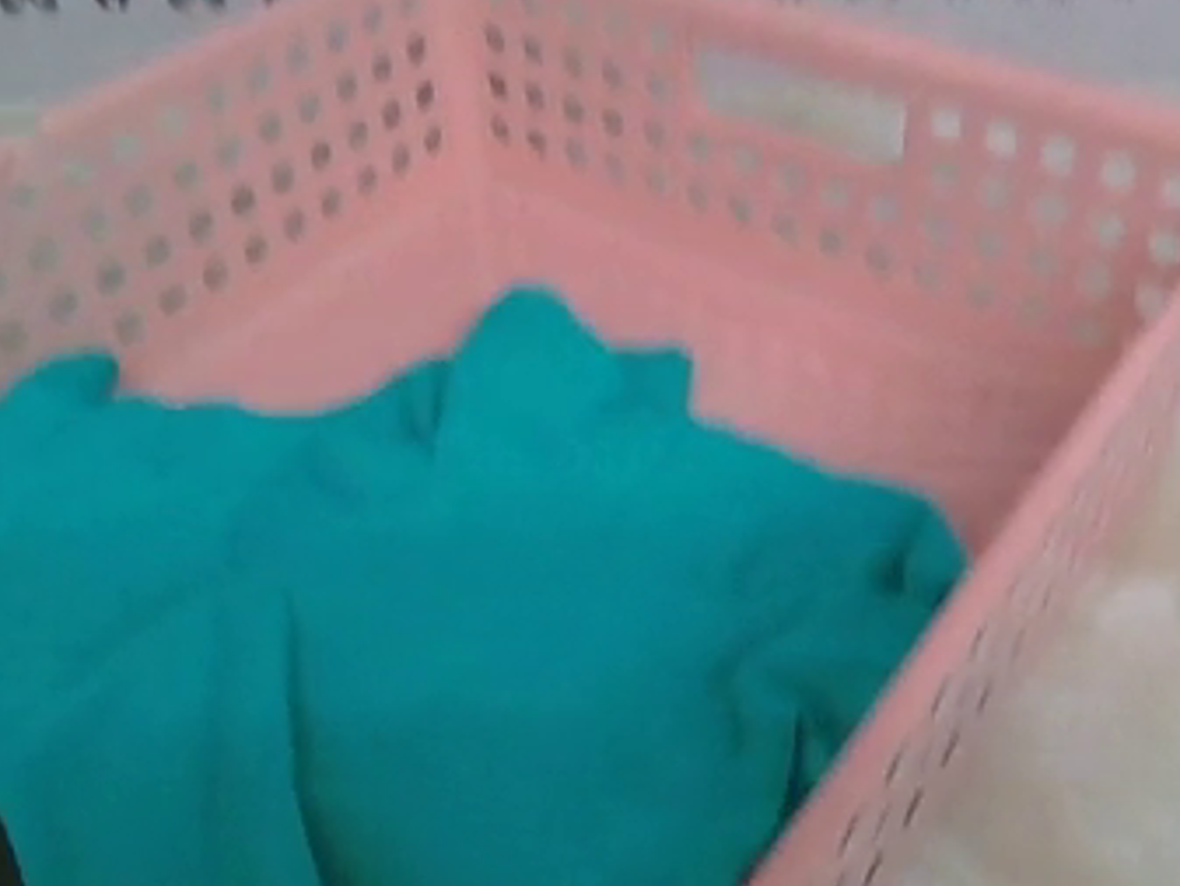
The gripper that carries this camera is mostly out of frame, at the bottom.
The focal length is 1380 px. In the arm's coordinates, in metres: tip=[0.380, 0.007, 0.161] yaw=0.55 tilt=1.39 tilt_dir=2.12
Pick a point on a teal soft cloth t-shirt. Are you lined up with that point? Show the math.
Teal soft cloth t-shirt: at (383, 726)
Spot straight below the gripper: below the picture
Gap right in the picture ≈ -0.055 m
Gap up in the picture ≈ 0.108 m
Picture right, in the arm's axes = (cos(yaw), sin(yaw)) = (cos(0.55), sin(0.55)) = (0.853, 0.523)
Picture up, in the arm's axes = (-sin(yaw), cos(yaw)) = (-0.523, 0.853)
Move = gap right × picture right + gap up × picture up = -0.055 × (0.853, 0.523) + 0.108 × (-0.523, 0.853) = (-0.103, 0.063) m
Target = tip + move = (0.380, 0.007) + (-0.103, 0.063) = (0.277, 0.070) m
Length of the move = √((-0.103)² + 0.063²) = 0.121 m
Lined up (within 0.02 m)? 0.121 ≥ 0.02, so no
